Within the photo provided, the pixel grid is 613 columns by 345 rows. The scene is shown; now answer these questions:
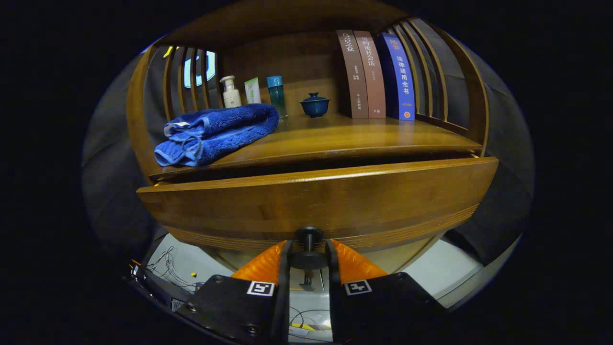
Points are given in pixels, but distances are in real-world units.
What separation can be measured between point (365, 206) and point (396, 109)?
0.277 metres

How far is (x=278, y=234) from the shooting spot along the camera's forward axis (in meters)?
0.134

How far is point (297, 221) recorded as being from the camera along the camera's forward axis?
0.408 ft

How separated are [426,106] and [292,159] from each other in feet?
1.068

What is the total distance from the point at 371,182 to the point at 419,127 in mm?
198

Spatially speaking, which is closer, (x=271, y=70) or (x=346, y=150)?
(x=346, y=150)

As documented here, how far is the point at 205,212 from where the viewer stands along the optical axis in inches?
4.90

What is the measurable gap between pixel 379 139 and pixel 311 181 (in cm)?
10.1

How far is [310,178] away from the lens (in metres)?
0.105

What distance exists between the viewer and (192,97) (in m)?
0.250

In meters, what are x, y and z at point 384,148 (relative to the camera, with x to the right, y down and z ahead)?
(0.069, -0.032, 0.131)

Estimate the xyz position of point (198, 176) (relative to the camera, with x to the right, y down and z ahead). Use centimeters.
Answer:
(-13.4, -0.4, 15.4)

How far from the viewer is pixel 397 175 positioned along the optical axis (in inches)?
3.97

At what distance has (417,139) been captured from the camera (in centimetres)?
14.7

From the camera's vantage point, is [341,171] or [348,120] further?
[348,120]

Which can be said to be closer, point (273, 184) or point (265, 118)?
point (273, 184)

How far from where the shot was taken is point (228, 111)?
17.5cm
